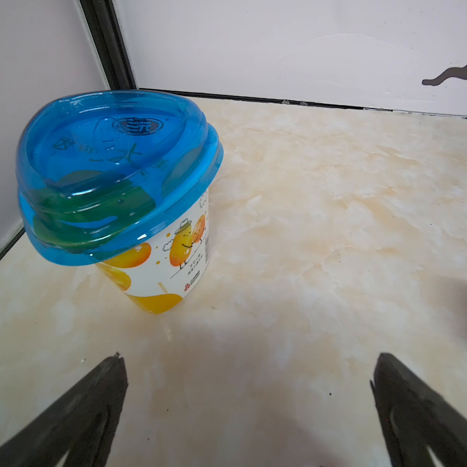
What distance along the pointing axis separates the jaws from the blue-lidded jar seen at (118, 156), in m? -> Roughly 0.054 m.
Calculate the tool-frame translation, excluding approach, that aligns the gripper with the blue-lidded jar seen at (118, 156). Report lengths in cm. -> Shift 5.6 cm to the left and 6.1 cm up.
